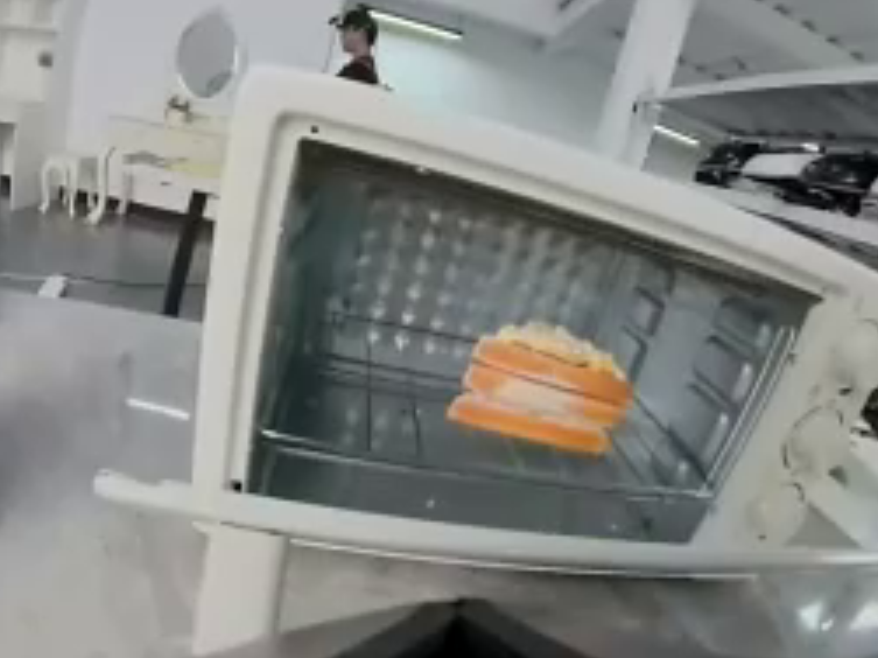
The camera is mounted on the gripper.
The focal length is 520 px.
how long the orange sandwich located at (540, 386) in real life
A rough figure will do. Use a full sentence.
At full length, the orange sandwich located at (540, 386) measures close to 11 centimetres.

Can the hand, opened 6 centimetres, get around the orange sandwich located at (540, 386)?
No.

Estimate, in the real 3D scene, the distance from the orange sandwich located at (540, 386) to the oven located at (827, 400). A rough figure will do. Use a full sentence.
As the crow flies, the orange sandwich located at (540, 386) to the oven located at (827, 400) is 19 centimetres.

